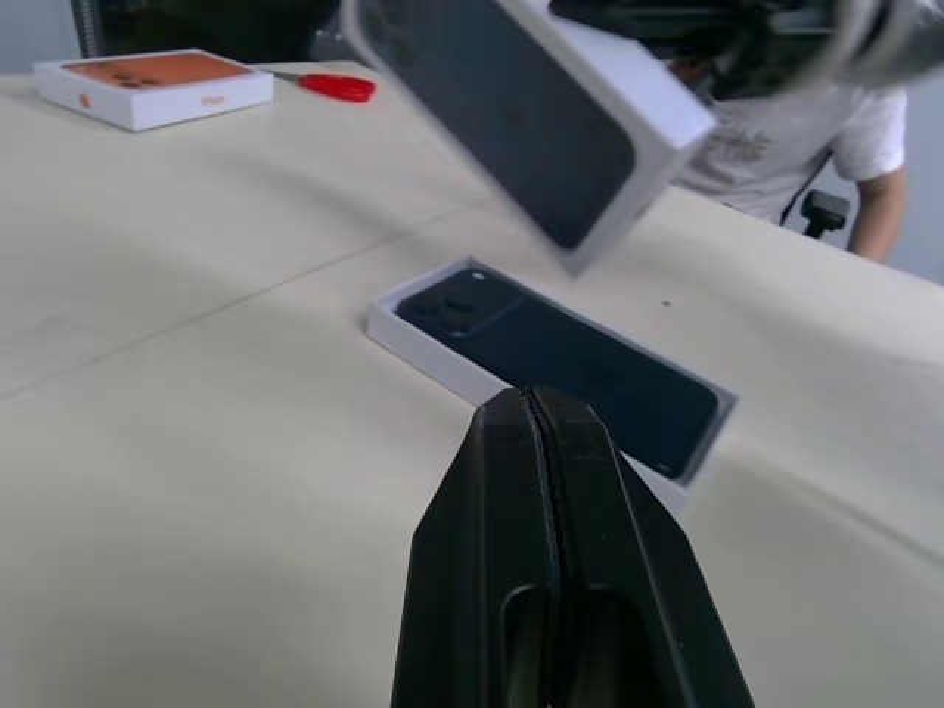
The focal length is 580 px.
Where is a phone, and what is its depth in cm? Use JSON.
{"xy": [506, 316], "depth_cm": 30.4}
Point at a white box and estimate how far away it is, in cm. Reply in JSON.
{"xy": [447, 368], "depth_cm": 27.9}
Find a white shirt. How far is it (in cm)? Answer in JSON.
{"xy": [772, 143], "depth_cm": 90.9}
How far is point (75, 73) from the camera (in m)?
0.459
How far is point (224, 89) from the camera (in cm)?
53.4
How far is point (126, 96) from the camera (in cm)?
45.6
